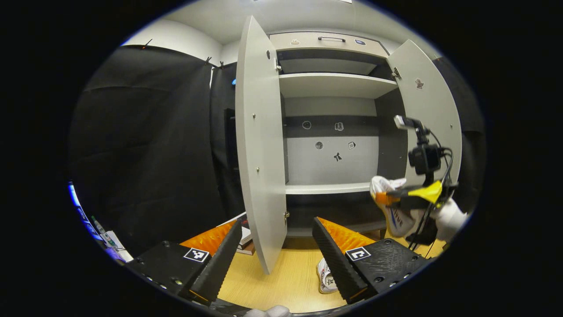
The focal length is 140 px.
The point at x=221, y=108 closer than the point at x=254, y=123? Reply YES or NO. NO
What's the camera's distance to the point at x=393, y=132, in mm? 450 mm
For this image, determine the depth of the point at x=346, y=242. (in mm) 85 mm
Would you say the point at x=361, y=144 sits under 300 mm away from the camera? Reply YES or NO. NO
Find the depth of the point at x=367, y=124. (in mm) 589 mm
